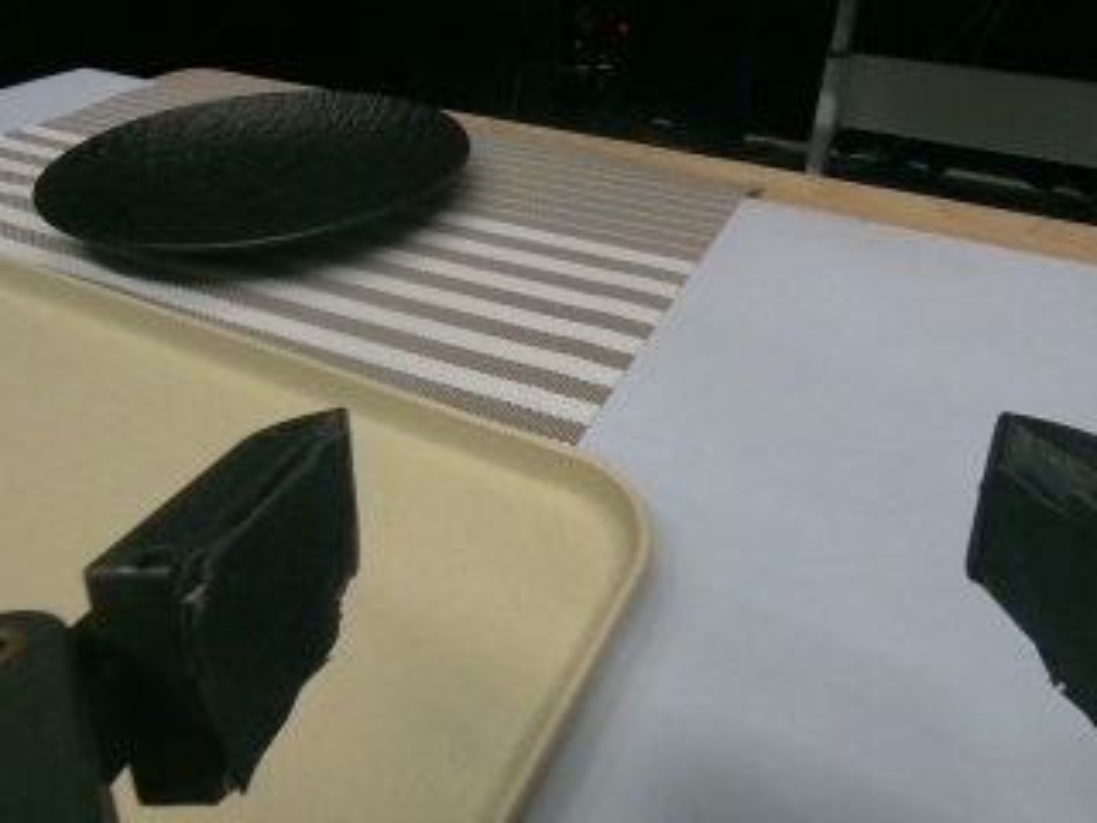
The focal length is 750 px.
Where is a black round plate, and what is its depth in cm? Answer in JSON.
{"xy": [258, 169], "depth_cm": 40.3}
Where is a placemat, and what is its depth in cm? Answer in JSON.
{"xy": [491, 300], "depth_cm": 31.6}
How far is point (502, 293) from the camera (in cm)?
32.1
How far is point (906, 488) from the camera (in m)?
0.23
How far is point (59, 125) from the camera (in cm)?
47.6
